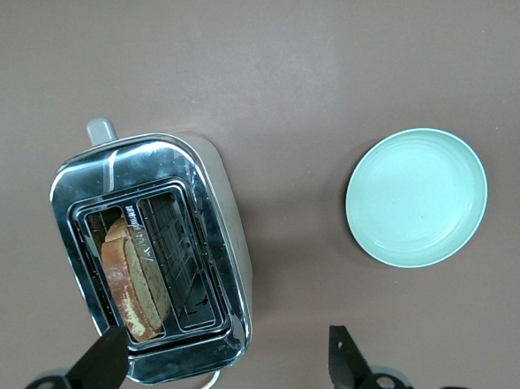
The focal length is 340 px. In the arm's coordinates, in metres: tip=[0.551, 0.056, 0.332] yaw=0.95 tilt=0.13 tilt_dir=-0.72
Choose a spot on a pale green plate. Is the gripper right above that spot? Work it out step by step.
Pale green plate: at (418, 191)
Going straight down, the gripper lands at: (247, 195)
Offset right in the image: about 0.247 m
Offset up in the image: about 0.001 m
Image right, in the arm's axes = (cos(yaw), sin(yaw)) = (cos(0.95), sin(0.95)) = (0.582, 0.813)
Image up, in the arm's axes = (-sin(yaw), cos(yaw)) = (-0.813, 0.582)
Move = offset right * image right + offset up * image up = 0.247 * (0.582, 0.813) + 0.001 * (-0.813, 0.582) = (0.143, 0.201) m
New position = tip + move = (0.551, 0.056) + (0.143, 0.201) = (0.694, 0.257) m
Length of the move = sqrt(0.143^2 + 0.201^2) = 0.247 m
Lined up (within 0.02 m)? 0.247 >= 0.02, so no
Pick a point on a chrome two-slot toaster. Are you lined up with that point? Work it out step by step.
Chrome two-slot toaster: at (162, 183)
Going straight down, the gripper lands at: (247, 195)
Offset right in the image: about -0.070 m
Offset up in the image: about 0.048 m
Image right, in the arm's axes = (cos(yaw), sin(yaw)) = (cos(0.95), sin(0.95)) = (0.582, 0.813)
Image up, in the arm's axes = (-sin(yaw), cos(yaw)) = (-0.813, 0.582)
Move = offset right * image right + offset up * image up = -0.070 * (0.582, 0.813) + 0.048 * (-0.813, 0.582) = (-0.080, -0.029) m
New position = tip + move = (0.551, 0.056) + (-0.080, -0.029) = (0.471, 0.027) m
Length of the move = sqrt((-0.080)^2 + (-0.029)^2) = 0.085 m
Lined up (within 0.02 m)? 0.085 >= 0.02, so no
